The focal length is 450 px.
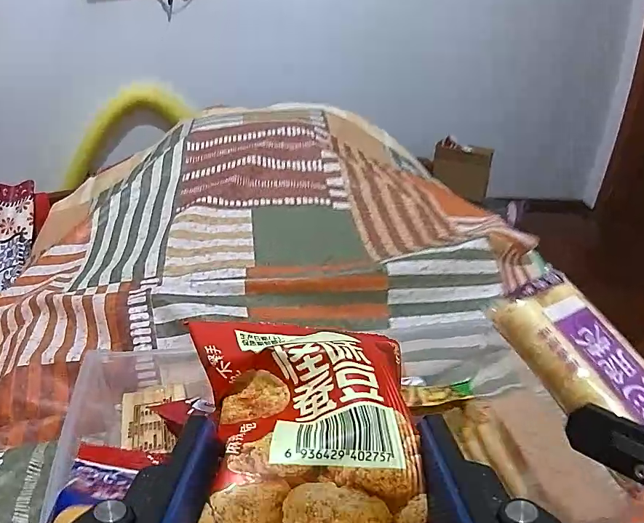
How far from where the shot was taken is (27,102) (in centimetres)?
116.4

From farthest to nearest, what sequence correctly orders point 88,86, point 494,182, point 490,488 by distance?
point 494,182 > point 88,86 > point 490,488

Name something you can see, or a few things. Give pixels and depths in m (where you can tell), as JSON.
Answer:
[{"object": "clear plastic bin", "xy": [99, 380]}, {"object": "striped patchwork blanket", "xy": [303, 249], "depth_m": 0.433}, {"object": "red snack bag", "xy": [317, 446], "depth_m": 0.101}]

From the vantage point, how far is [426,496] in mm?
96

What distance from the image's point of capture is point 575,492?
0.741 feet

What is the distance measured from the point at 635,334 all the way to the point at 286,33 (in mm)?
1646

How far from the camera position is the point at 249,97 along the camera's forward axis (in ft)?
4.662

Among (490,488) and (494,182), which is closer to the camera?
(490,488)

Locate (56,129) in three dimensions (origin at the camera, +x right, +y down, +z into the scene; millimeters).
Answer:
(-869, -462, 1249)

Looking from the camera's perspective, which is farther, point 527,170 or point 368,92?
point 527,170

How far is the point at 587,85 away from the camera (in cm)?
174.2

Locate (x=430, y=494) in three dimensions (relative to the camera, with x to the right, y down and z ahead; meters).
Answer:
(0.026, 0.054, 0.093)

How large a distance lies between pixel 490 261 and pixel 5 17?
59.19 inches

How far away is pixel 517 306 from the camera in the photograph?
0.177 meters

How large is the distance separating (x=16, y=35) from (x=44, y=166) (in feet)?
1.568

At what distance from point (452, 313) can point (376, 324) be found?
0.235 ft

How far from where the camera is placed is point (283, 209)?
0.482 metres

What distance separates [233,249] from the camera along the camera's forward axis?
1.379 ft
